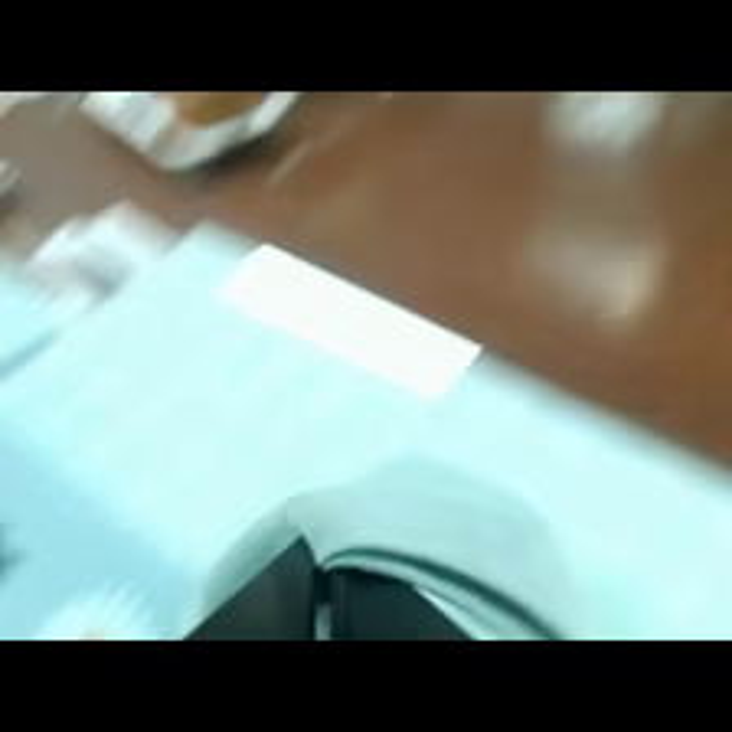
depth of point [289, 576] (m) = 0.160
point [289, 599] camera depth (m) = 0.148
depth of point [351, 583] (m) = 0.159
